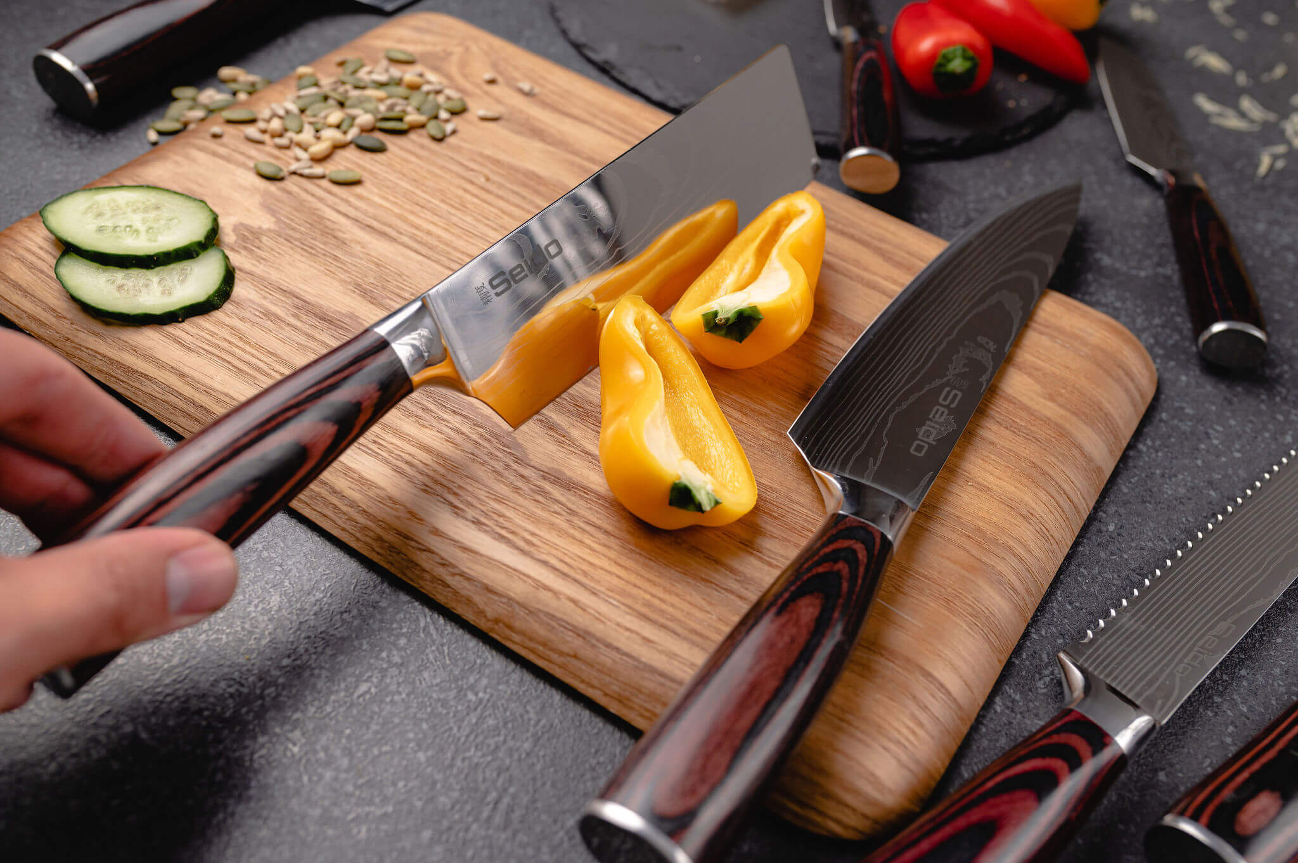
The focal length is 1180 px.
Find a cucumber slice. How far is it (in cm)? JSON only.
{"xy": [148, 287], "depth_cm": 39.0}
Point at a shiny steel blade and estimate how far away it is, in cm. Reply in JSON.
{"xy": [616, 232], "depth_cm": 38.5}
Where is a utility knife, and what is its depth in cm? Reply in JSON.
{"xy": [1186, 214], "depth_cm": 47.4}
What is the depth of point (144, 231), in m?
0.393
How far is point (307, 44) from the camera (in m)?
0.544
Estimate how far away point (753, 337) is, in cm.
37.5
